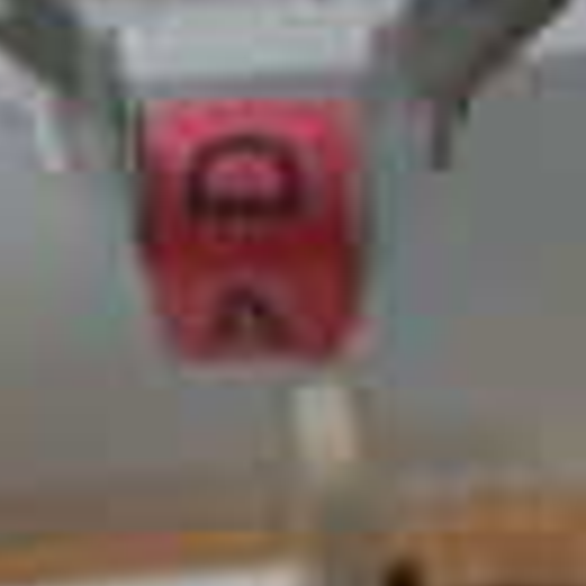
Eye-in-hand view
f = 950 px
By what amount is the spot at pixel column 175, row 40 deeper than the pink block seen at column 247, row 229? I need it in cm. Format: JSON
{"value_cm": 16.1}
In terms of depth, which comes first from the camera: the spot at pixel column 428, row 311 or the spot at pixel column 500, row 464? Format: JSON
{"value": "spot at pixel column 428, row 311"}
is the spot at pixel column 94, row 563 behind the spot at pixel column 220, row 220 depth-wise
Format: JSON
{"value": true}
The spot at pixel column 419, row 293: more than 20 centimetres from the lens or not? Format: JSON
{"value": true}
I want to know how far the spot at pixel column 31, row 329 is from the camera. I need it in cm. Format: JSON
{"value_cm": 38.0}
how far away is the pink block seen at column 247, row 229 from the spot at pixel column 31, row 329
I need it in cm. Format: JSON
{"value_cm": 22.2}
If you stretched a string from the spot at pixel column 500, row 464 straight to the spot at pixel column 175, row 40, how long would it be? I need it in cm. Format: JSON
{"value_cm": 25.6}
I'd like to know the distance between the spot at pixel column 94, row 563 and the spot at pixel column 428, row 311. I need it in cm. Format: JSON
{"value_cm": 19.7}
